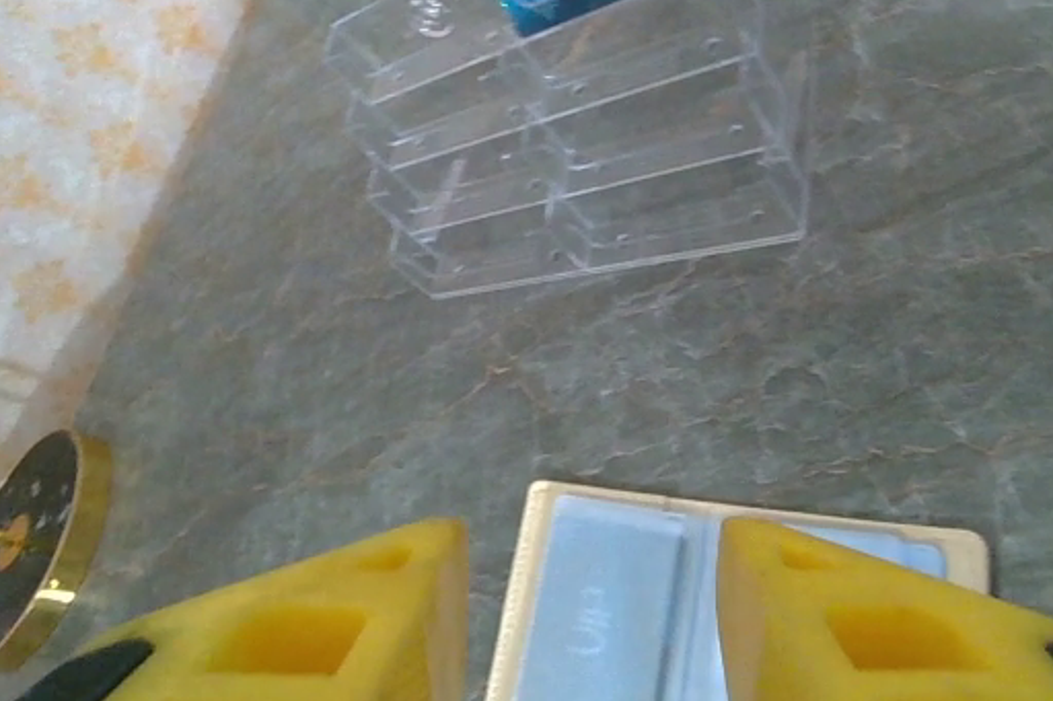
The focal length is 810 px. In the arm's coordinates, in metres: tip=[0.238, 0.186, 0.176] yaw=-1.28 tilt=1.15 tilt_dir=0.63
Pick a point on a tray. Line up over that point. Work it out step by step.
Tray: pixel (605, 179)
Spot straight below the gripper: (983, 675)
Gap right in the picture: about -0.094 m
Gap up in the picture: about 0.187 m
Picture right, in the arm's axes = (cos(yaw), sin(yaw)) = (cos(-1.28), sin(-1.28)) = (0.287, -0.958)
Picture up, in the arm's axes = (-sin(yaw), cos(yaw)) = (0.958, 0.287)
Move = gap right * picture right + gap up * picture up = -0.094 * (0.287, -0.958) + 0.187 * (0.958, 0.287) = (0.152, 0.144) m
Goal = tip + move = (0.238, 0.186) + (0.152, 0.144) = (0.390, 0.330) m
Distance to move = sqrt(0.152^2 + 0.144^2) = 0.209 m
Lined up already (within 0.02 m)? 0.209 >= 0.02, so no
